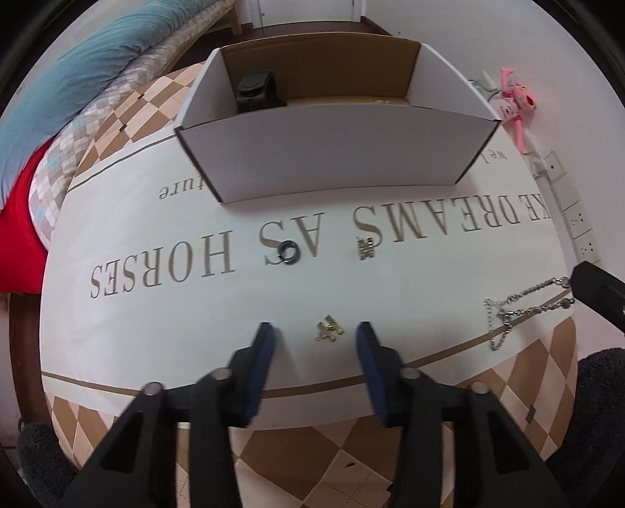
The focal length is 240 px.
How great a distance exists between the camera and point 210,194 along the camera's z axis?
15.6cm

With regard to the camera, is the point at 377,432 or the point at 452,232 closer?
the point at 377,432

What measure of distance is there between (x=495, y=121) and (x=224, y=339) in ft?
0.668

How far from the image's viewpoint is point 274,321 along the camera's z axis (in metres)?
0.129

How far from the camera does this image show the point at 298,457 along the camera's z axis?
0.343 ft

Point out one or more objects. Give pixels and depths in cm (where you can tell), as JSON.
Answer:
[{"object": "cloth", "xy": [156, 332], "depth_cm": 12.7}, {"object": "gold ring", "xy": [364, 248]}, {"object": "small gold earring", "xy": [329, 333], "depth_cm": 12.7}, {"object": "black ring", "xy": [288, 251]}, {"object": "silver chain", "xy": [520, 311]}, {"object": "box", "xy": [332, 156], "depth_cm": 12.2}]

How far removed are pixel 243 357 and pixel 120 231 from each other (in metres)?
0.161

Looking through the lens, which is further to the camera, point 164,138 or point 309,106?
point 164,138

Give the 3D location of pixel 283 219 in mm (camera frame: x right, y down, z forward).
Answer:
(-20, -29, 148)

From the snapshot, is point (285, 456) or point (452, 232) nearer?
point (285, 456)

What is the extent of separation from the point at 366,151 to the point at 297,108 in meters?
0.048

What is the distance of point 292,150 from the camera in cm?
11.4

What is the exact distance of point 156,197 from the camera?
0.159 meters

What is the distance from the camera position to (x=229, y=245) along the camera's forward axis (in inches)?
5.66

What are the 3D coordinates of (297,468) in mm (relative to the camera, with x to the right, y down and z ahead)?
(-10, 118, 102)

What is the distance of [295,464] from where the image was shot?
0.103 metres

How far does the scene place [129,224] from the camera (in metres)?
0.152

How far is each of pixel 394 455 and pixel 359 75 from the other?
291 millimetres
